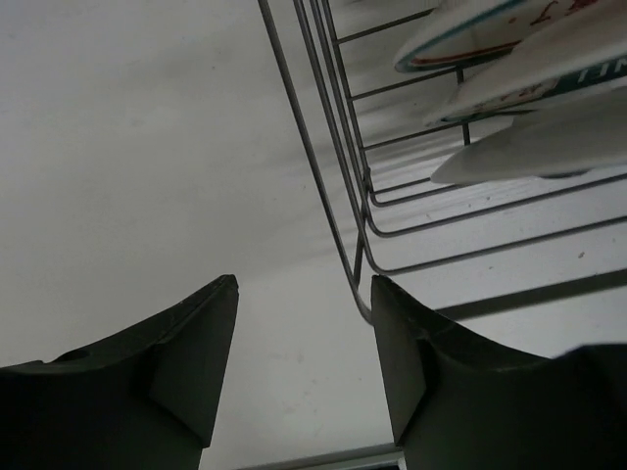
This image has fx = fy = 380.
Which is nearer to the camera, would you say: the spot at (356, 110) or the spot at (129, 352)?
spot at (129, 352)
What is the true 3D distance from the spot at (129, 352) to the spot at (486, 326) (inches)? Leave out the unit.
12.3
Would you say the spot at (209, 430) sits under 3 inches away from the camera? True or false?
false
